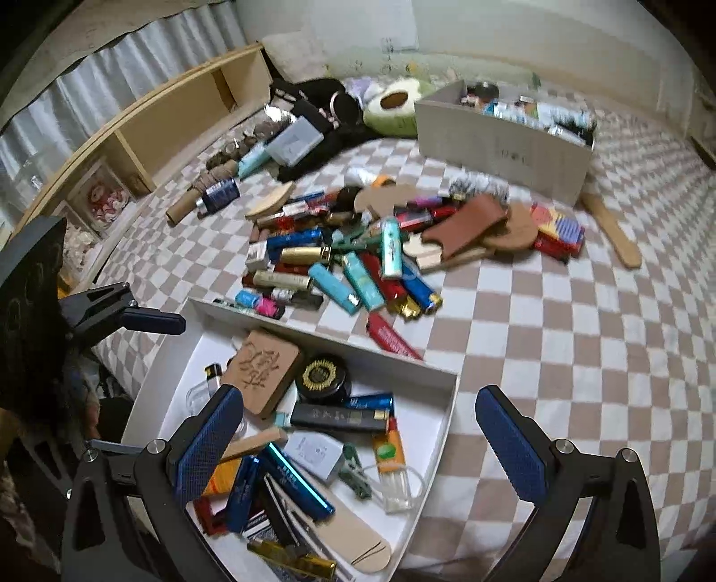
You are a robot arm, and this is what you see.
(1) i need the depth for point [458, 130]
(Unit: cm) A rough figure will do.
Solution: Somewhere near 36 cm.
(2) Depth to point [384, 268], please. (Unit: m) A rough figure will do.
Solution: I'd estimate 0.29 m.
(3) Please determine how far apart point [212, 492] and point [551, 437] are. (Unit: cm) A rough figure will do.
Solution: 31 cm
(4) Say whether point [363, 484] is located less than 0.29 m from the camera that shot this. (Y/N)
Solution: Y
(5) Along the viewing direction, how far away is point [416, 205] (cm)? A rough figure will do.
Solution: About 32 cm.
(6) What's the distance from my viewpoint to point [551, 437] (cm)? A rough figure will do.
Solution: 18 cm.
